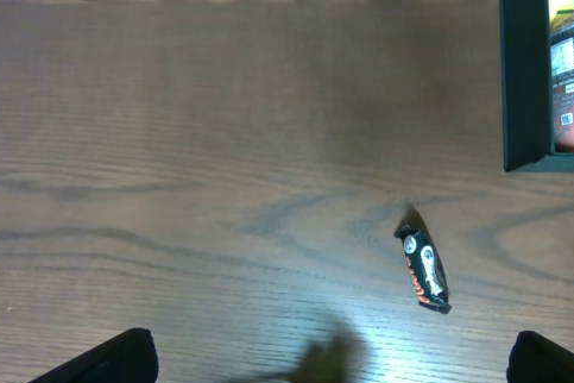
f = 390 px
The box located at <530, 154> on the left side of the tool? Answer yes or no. No.
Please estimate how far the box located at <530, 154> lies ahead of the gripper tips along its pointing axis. Approximately 0.22 meters.
